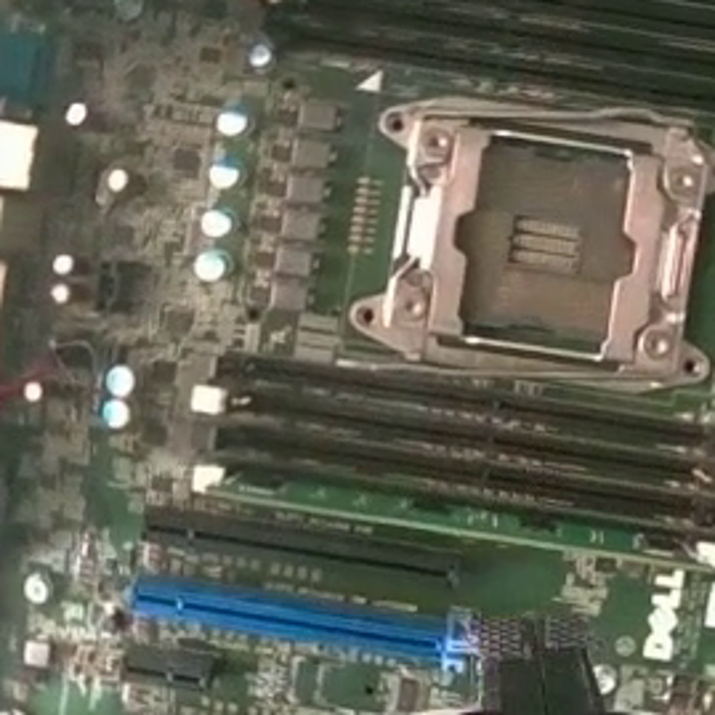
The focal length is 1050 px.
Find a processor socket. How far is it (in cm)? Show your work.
Pixel: (548, 224)
Endpoints: (399, 219), (691, 259)
Span in the image = √((691 − 399)² + (259 − 219)²) = 295 px
True span ≈ 8.4 cm
Distance = focal length × true span / span in the image = 1050 × 8.4 / 295 = 29.9 cm
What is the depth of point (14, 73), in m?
0.298
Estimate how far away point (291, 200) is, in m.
0.299
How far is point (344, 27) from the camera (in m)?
0.302
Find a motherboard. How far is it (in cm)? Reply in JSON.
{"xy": [477, 264], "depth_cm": 30.0}
